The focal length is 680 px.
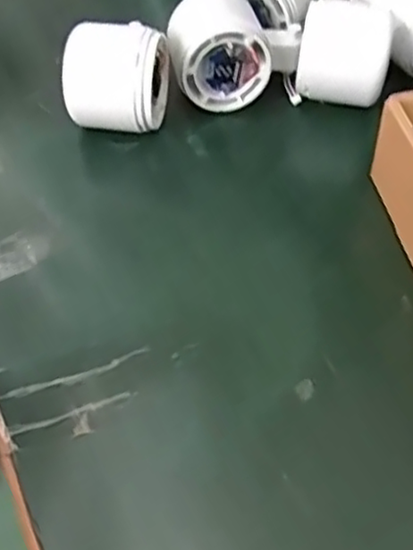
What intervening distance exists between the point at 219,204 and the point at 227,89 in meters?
0.07

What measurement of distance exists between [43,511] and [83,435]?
0.04 meters

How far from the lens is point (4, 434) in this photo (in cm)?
28.2

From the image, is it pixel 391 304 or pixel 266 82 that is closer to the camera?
pixel 391 304

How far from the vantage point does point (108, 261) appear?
383 millimetres

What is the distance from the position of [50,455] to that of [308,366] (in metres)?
0.12

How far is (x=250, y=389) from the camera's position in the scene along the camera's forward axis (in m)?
0.30

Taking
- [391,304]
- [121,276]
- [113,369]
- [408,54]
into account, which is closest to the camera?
[113,369]

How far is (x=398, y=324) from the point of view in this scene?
336 mm

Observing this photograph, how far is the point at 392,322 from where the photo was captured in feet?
1.11

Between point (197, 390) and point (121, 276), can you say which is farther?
point (121, 276)

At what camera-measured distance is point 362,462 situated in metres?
0.29

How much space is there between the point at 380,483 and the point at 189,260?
16.8cm

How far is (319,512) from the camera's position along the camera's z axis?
0.27 meters

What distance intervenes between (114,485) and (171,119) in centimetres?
25.2

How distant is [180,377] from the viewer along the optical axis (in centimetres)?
30.5

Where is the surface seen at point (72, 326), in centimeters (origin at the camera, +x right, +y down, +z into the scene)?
(-7.0, 2.7, 35.5)

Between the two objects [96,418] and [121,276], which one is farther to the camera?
[121,276]

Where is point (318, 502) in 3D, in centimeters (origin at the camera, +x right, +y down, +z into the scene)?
(4.5, 9.2, 27.3)

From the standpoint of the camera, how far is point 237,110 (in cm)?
44.4

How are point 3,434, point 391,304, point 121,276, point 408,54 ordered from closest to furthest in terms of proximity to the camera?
point 3,434 < point 391,304 < point 121,276 < point 408,54

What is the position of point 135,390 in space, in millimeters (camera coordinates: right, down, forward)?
(-32, 52, 302)

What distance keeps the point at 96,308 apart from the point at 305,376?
0.12m
